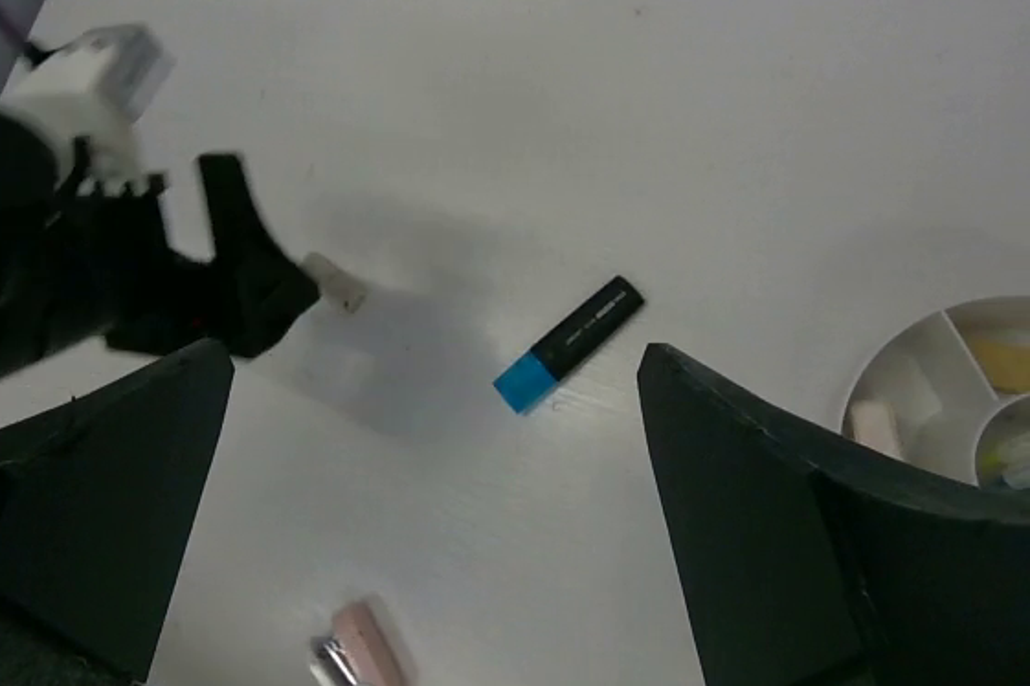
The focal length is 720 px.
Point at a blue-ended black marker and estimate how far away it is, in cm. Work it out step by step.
Pixel: (612, 307)
Endpoints: (506, 400), (631, 287)
Size in pixels = sqrt((631 - 506)^2 + (400 - 287)^2) = 169 px
Real size: about 10.3 cm
Distance = focal length * real size / size in pixels = 720 * 10.3 / 169 = 43.9 cm
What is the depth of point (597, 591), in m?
0.41
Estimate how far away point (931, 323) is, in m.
0.31
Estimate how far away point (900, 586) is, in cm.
6.0
